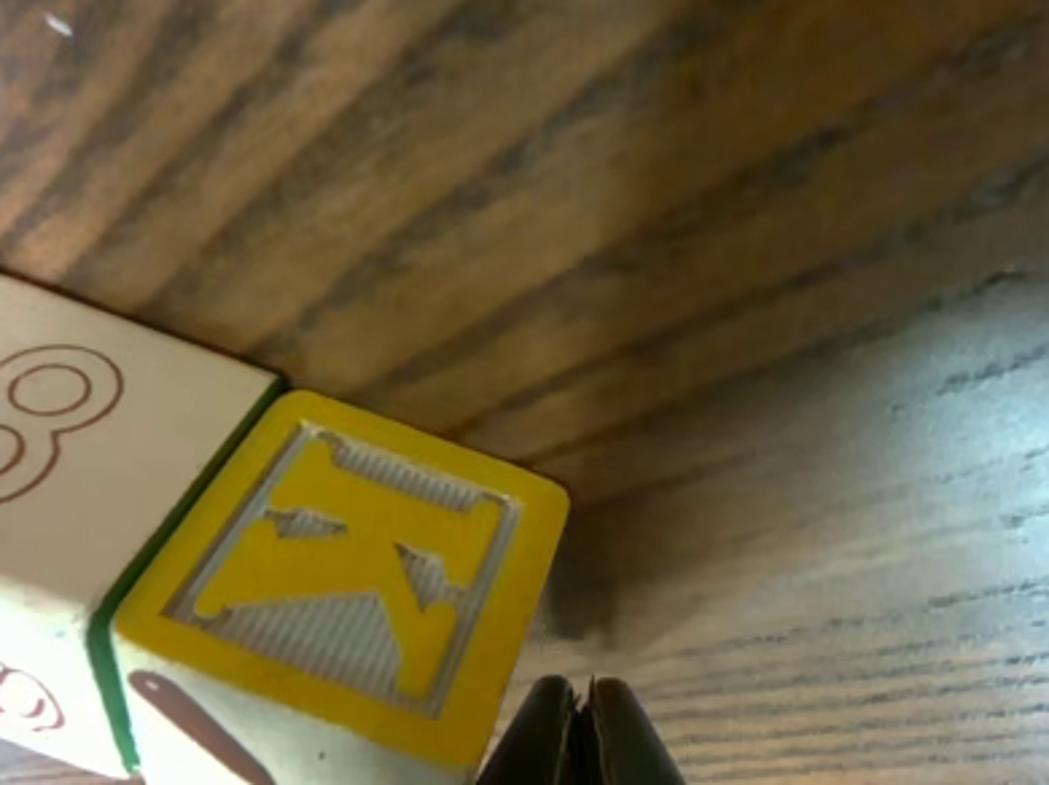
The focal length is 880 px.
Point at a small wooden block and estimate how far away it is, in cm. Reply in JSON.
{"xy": [318, 627], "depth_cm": 7.1}
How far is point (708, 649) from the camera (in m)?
0.098
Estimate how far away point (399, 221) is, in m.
0.070
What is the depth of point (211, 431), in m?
0.078
